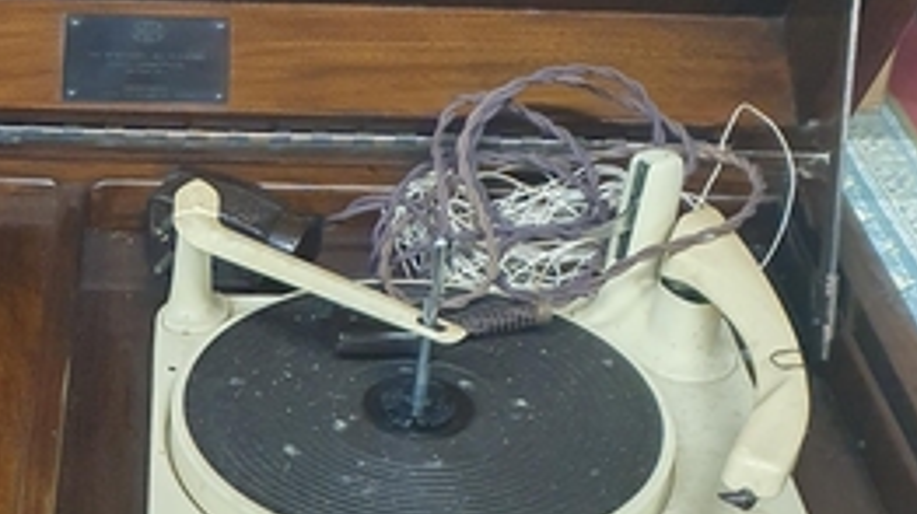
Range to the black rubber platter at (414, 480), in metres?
Roughly 1.306 m from the viewpoint.

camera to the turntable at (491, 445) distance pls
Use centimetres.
133.2 cm from the camera.

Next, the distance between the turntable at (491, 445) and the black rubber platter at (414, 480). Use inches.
I'd say 2.1 in.

